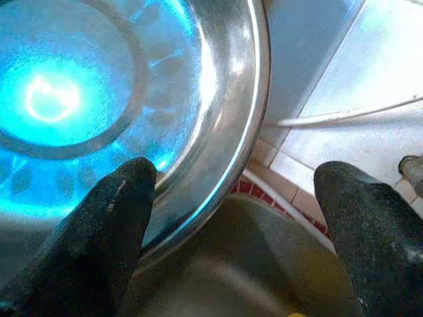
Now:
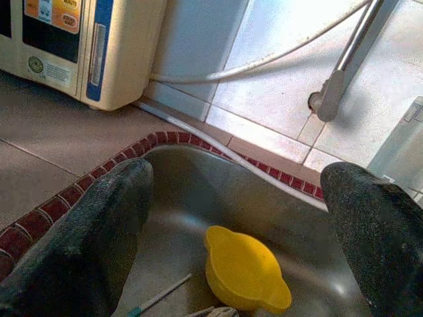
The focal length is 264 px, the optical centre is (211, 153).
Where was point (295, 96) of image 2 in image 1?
[383, 157]
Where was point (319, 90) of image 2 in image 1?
[416, 154]
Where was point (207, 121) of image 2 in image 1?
[272, 168]
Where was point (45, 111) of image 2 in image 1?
hidden
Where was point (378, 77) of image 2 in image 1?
out of view
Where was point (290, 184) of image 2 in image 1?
hidden
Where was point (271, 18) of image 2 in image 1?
[364, 65]
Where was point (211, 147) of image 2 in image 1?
[274, 202]
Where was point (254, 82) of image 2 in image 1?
[332, 133]
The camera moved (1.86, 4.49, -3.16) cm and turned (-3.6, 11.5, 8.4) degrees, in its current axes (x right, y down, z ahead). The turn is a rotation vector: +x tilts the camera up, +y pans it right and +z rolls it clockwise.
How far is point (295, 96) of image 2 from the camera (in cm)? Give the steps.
In image 1: (383, 157)
Lens distortion: small
Without the rotation = (383, 157) rotated by (3.6, -11.5, -8.4) degrees = (314, 122)
Parallax in y = 122 - 96 = 26 px
Pixels from centre = 122 - 153 = -31 px
Depth = (focal length · move down - pixels from centre · move ahead) / parallax = (264 · 4.49 - (-31) · (-3.16)) / 26 = (1185.36 - 97.96) / 26 = 1087.4 / 26 = 41.8 cm
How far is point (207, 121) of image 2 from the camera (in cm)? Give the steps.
In image 1: (272, 168)
Lens distortion: small
Without the rotation = (272, 168) rotated by (3.6, -11.5, -8.4) degrees = (218, 146)
Parallax in y = 146 - 121 = 25 px
Pixels from centre = 146 - 153 = -7 px
Depth = (focal length · move down - pixels from centre · move ahead) / parallax = (264 · 4.49 - (-7) · (-3.16)) / 25 = (1185.36 - 22.12) / 25 = 1163.24 / 25 = 46.5 cm
